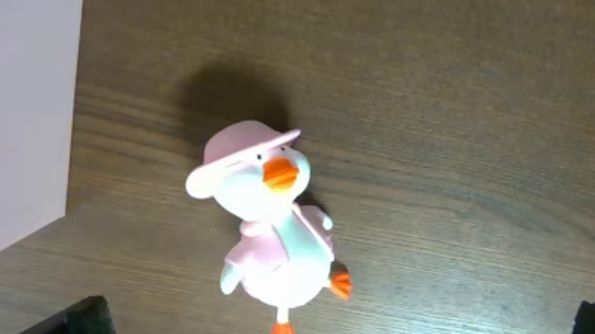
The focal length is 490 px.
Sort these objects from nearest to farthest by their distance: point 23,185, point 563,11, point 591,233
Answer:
1. point 23,185
2. point 563,11
3. point 591,233

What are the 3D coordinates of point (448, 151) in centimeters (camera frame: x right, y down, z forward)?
(9.5, -1.0, 29.7)

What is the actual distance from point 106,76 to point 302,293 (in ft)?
0.551

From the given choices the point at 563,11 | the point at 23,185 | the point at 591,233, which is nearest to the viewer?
the point at 23,185

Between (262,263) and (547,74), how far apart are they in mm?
205

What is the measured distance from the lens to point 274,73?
0.293 meters

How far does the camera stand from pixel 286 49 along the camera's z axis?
0.290 meters

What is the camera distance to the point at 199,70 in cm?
29.4

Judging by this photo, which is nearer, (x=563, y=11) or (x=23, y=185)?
(x=23, y=185)

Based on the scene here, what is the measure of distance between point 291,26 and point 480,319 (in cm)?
22.3

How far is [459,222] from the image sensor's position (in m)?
0.305

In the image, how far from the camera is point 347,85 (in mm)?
292

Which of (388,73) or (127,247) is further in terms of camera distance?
(127,247)

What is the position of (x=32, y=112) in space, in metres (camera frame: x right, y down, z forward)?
(-0.127, -0.027, 0.250)

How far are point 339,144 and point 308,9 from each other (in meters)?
0.082

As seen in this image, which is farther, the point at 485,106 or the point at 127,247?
the point at 127,247

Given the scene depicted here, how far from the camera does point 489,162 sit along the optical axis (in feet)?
0.977

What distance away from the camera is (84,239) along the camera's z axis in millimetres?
314

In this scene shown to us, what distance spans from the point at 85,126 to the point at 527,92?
26.7 centimetres

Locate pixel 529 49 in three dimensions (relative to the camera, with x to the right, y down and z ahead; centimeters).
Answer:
(14.3, -7.3, 28.5)

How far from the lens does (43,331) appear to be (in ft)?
0.265

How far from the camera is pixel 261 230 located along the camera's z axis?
0.263m

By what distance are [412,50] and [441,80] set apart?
2.6cm
